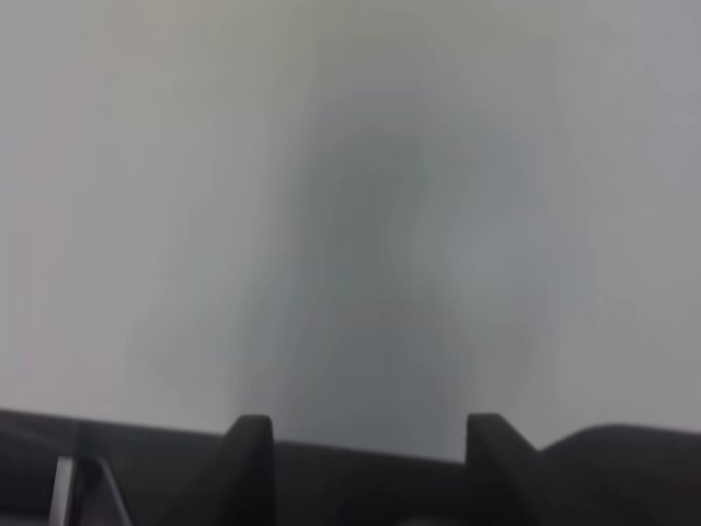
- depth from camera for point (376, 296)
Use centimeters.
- Roughly 26.0 cm.
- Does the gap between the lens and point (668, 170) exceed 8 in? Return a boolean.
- True
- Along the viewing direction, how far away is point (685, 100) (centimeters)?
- It's about 25.8 cm away.
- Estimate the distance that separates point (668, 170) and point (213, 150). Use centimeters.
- About 17.5 cm.
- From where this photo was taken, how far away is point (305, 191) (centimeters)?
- It's 25.7 cm away.
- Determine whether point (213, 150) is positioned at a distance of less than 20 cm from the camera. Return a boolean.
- False
